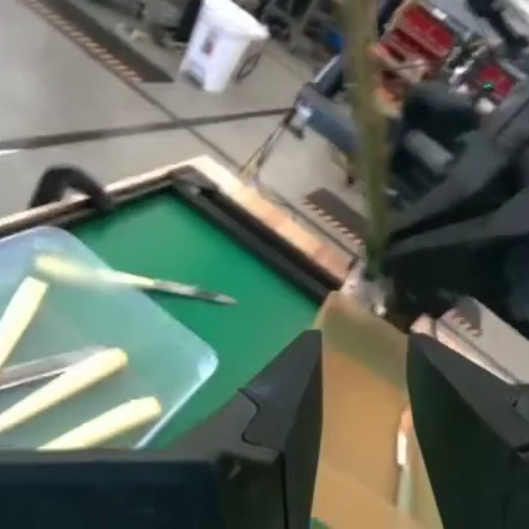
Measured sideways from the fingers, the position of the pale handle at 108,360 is 189 mm to the left.
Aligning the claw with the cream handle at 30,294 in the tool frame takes 254 mm to the left and 98 mm down.
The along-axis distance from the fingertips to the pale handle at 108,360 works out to 246 mm.
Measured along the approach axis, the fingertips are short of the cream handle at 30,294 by 264 mm.
